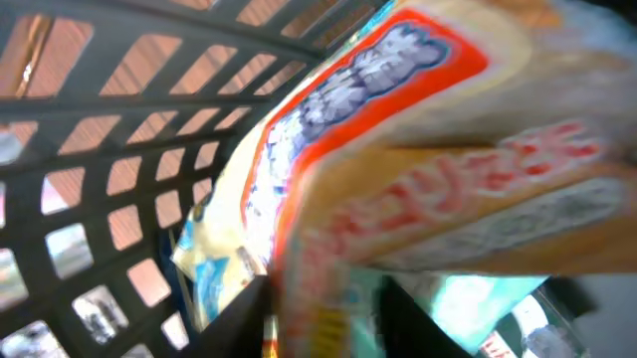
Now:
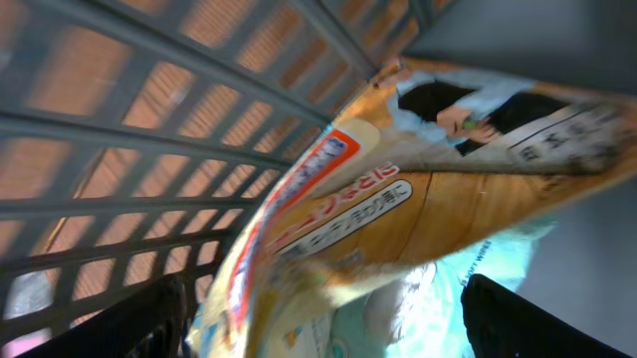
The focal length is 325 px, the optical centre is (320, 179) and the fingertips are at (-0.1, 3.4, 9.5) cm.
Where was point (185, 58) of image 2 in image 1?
out of view
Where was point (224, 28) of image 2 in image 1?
out of view
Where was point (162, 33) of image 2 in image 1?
out of view
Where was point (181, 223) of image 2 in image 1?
[175, 124]
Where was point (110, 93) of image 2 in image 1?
out of view
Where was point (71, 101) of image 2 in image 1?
out of view
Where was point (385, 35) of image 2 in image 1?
out of view
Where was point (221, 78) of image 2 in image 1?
out of view
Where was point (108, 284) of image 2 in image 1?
[85, 195]
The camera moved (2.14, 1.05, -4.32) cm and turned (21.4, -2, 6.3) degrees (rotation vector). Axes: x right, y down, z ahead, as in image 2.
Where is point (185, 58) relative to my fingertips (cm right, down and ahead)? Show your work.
In image 1: out of view, so can't triangulate
Depth ~ 10.0 cm
Right of the camera = (x - centre x) * depth / focal length = (185 - 320) * 10.0 / 325 = -4.2 cm
Down from the camera = (y - centre y) * depth / focal length = (58 - 179) * 10.0 / 325 = -3.7 cm
From the fingertips = (right, down, depth) - fingertips = (-4.2, -3.7, 10.0) - (-0.1, 3.4, 9.5) = (-4.1, -7.1, 0.5) cm
Between the fingers? no
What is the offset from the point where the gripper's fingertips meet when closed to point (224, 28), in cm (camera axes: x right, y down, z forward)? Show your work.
In image 1: out of view, so can't triangulate
Depth ~ 10.0 cm
Right of the camera = (x - centre x) * depth / focal length = (224 - 320) * 10.0 / 325 = -3.0 cm
Down from the camera = (y - centre y) * depth / focal length = (28 - 179) * 10.0 / 325 = -4.6 cm
From the fingertips = (right, down, depth) - fingertips = (-3.0, -4.6, 10.0) - (-0.1, 3.4, 9.5) = (-2.9, -8.0, 0.5) cm
Between the fingers? no
